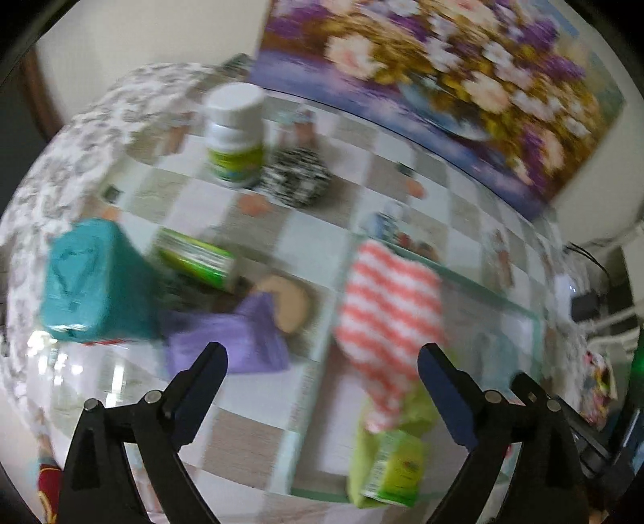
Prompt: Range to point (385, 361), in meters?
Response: approximately 0.169 meters

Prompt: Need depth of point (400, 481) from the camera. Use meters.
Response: approximately 0.137 meters

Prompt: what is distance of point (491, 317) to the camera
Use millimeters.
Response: approximately 253 millimeters

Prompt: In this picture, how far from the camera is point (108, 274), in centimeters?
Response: approximately 10.9 centimeters

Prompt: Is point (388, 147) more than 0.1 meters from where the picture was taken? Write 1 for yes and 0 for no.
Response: 1

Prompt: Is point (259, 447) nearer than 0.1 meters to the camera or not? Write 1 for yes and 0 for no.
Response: 0

